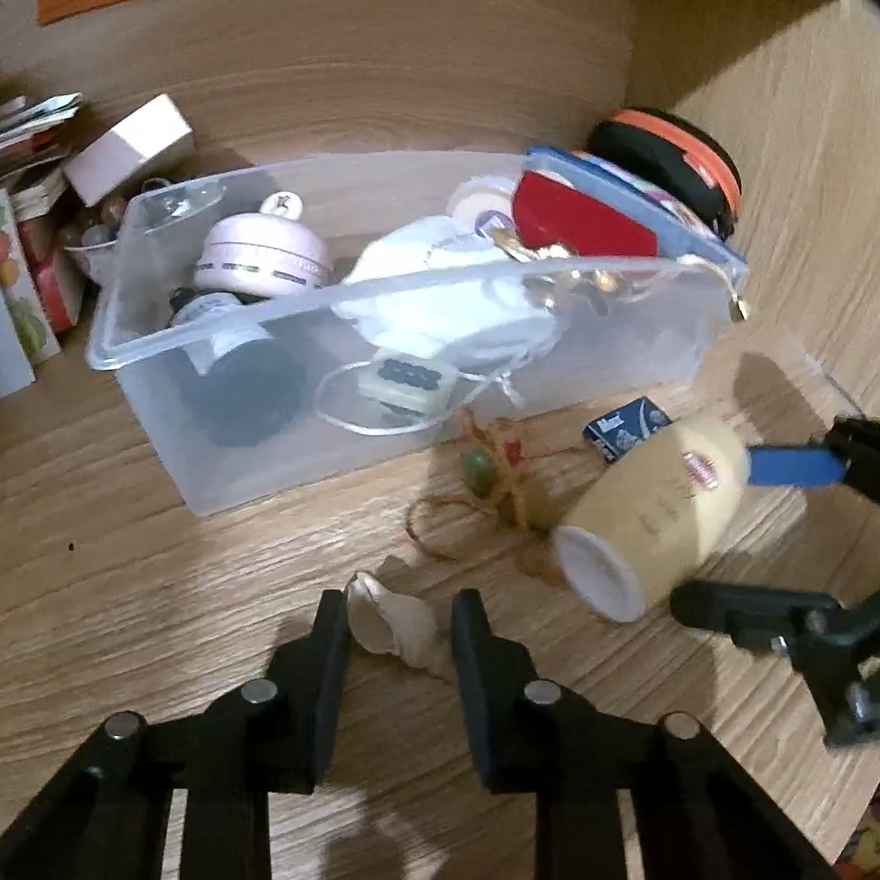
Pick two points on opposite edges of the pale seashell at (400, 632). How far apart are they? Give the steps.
Actual span ≈ 1.8 cm
Edges: (389, 655), (418, 597)
Apparent span = sqrt((418 - 389)^2 + (655 - 597)^2) = 65 px
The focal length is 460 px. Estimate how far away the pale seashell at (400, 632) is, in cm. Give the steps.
Depth = focal length * actual span / apparent span = 460 * 1.8 / 65 = 12.7 cm
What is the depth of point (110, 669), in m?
0.112
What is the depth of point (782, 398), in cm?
22.3
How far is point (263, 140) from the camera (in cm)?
25.4
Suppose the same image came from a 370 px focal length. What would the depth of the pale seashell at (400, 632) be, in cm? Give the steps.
Depth = focal length * actual span / apparent span = 370 * 1.8 / 65 = 10.2 cm
